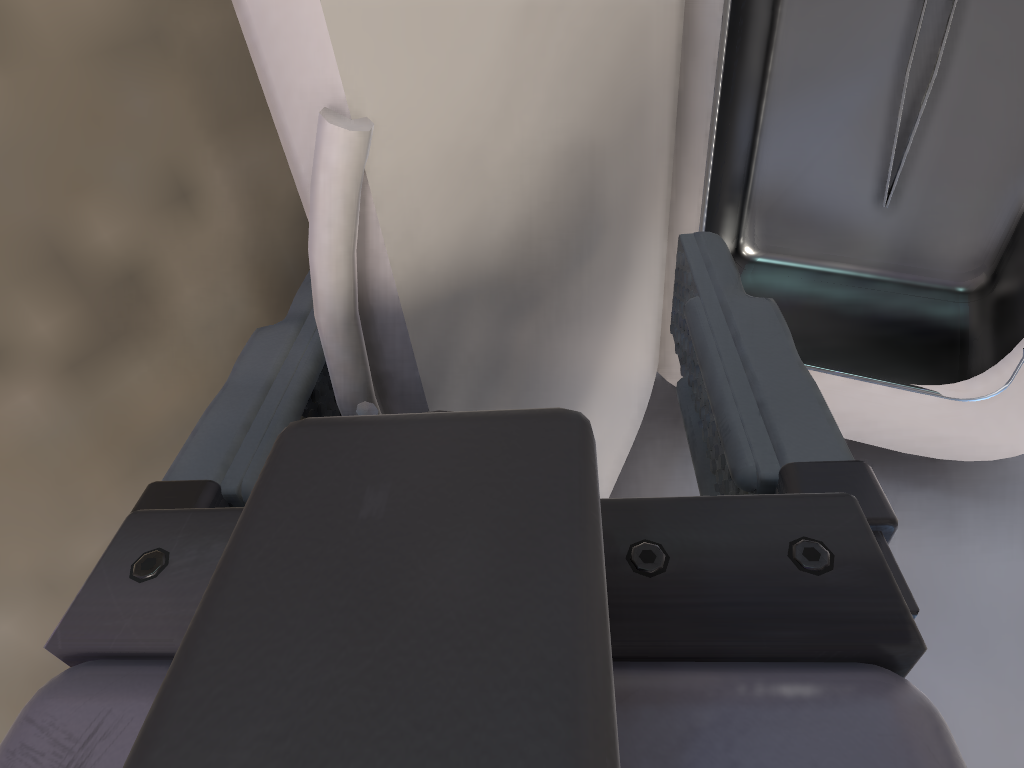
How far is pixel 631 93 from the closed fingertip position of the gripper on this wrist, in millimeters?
72

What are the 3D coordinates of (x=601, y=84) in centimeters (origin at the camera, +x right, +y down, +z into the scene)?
(2.3, -7.7, 15.2)

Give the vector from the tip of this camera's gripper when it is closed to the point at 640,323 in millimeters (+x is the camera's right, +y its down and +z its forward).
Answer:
(53, -1, 95)

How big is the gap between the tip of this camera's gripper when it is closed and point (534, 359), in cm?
1.9

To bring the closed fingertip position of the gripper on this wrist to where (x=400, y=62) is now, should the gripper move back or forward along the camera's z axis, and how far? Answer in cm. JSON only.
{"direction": "back", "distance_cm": 7.3}

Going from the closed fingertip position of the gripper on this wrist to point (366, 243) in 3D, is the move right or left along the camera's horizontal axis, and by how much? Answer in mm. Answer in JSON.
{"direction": "left", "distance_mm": 23}

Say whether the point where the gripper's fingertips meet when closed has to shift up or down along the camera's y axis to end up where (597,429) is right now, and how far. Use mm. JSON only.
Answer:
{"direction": "down", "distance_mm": 41}

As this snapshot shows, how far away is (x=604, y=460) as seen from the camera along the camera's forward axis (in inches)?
9.76

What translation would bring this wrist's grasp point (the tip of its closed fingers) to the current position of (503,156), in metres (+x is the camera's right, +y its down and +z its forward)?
(-0.003, -0.020, -0.041)

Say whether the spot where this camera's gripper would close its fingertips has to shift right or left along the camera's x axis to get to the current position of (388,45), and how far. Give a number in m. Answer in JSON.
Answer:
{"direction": "left", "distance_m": 0.018}

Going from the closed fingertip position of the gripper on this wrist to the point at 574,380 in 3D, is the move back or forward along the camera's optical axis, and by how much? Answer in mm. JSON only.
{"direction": "forward", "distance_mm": 31}

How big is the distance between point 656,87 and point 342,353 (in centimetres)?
15.4

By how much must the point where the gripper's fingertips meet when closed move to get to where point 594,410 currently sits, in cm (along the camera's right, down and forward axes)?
(2.9, 3.4, 6.0)

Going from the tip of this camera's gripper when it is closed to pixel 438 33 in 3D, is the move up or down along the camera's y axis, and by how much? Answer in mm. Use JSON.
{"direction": "up", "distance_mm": 28}

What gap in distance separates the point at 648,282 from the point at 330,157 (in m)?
0.188

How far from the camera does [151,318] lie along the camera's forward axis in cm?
15.9

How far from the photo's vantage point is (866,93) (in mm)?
265

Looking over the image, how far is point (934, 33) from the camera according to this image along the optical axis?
24.2cm

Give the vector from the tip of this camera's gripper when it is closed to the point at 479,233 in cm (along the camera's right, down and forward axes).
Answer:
(-0.7, -0.5, -4.3)

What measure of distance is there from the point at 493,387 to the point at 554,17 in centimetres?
7.8
